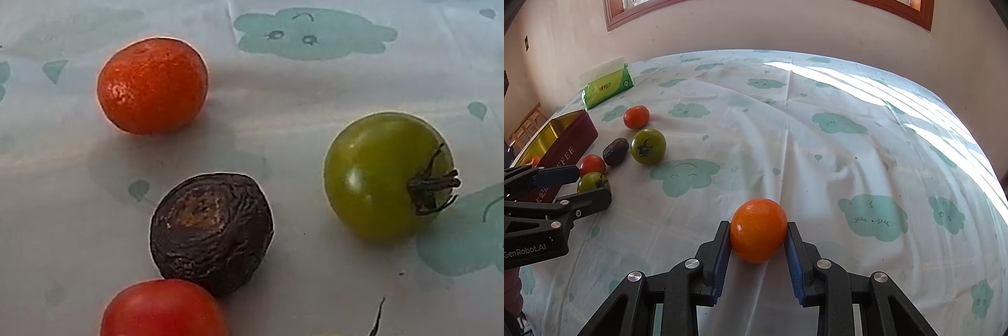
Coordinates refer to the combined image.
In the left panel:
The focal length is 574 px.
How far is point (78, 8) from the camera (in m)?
0.249
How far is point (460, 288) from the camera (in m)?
0.160
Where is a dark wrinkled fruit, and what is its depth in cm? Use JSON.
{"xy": [212, 234], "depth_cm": 14.6}
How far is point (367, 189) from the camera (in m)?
0.149
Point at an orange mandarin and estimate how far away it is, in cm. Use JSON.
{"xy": [154, 85], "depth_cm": 17.8}
